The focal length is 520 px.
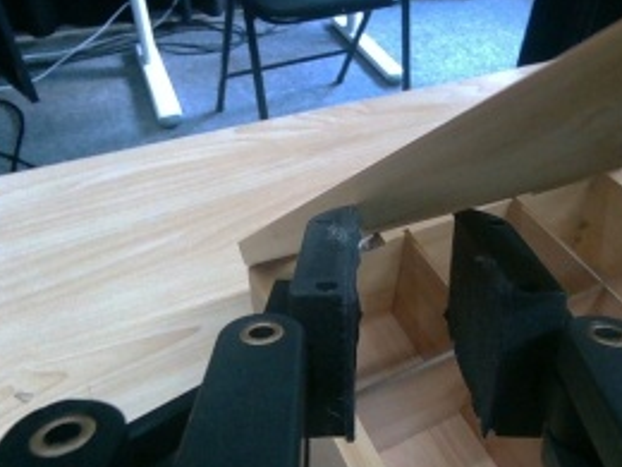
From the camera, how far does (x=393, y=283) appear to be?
28.0cm

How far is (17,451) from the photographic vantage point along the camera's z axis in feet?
0.180

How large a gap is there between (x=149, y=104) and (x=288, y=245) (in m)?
1.526

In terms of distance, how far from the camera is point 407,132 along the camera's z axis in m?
0.456

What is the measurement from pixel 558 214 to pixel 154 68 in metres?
1.626

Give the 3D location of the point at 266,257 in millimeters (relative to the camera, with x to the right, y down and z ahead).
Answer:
(-20, 11, 246)

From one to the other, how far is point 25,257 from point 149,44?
151.7 centimetres

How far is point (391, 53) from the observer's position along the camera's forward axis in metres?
1.848

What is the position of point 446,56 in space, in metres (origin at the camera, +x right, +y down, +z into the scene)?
(0.501, -0.654, 1.880)

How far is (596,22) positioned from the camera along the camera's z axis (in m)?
1.262

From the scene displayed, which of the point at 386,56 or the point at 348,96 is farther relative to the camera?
the point at 386,56

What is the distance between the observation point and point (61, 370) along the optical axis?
11.40 inches

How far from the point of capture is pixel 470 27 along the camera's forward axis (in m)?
2.067

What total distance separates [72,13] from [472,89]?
5.998 ft

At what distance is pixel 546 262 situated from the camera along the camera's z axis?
0.858 feet

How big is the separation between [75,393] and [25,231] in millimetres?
141

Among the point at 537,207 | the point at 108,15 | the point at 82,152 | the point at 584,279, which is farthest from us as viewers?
the point at 108,15

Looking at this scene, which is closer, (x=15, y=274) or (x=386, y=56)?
(x=15, y=274)

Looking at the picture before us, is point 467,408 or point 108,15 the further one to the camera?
point 108,15

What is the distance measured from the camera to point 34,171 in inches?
16.33

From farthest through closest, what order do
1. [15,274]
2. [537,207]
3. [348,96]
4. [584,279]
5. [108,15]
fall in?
[108,15]
[348,96]
[15,274]
[537,207]
[584,279]

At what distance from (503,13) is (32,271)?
231.6 centimetres

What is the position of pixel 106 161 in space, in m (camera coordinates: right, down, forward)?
(-0.159, -0.057, 0.423)
